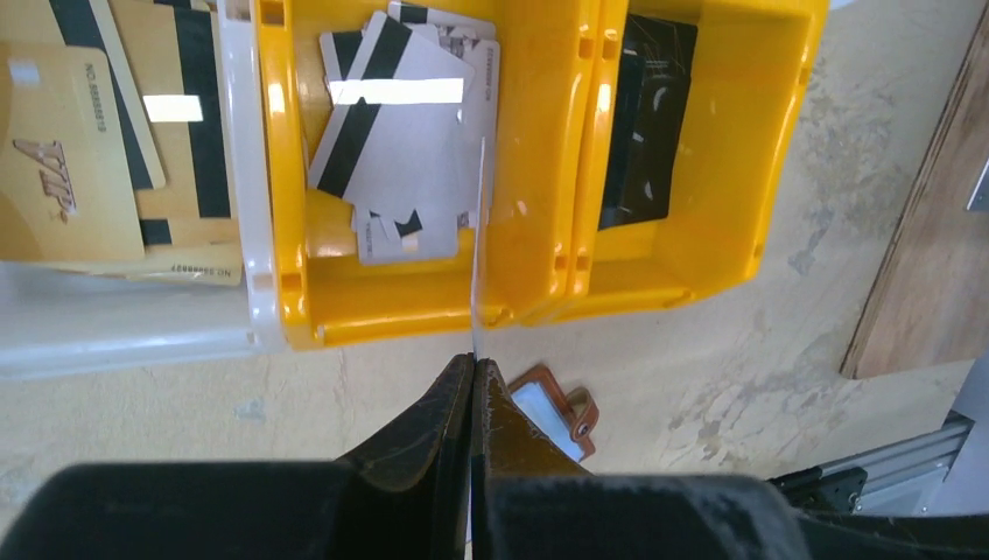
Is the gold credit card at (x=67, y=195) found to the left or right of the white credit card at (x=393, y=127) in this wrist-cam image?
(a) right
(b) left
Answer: b
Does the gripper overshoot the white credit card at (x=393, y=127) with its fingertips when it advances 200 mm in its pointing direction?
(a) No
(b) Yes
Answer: b
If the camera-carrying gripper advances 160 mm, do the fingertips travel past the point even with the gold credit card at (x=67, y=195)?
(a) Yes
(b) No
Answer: a
